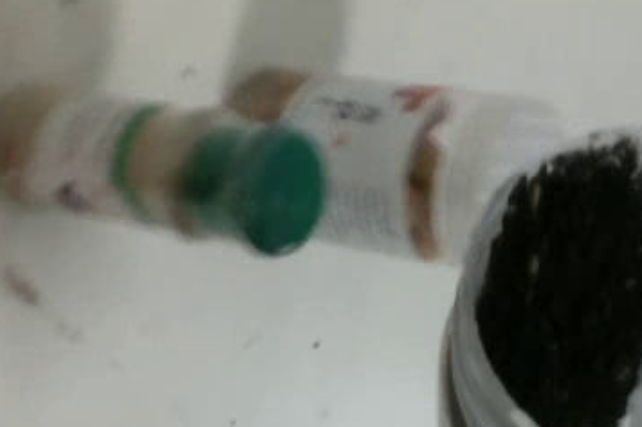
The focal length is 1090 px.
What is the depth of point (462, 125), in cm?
36.1
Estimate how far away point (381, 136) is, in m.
0.373
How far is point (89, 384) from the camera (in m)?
0.390
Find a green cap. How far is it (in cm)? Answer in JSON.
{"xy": [253, 181], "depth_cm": 28.7}
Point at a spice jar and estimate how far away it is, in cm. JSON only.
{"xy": [417, 154], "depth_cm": 36.5}
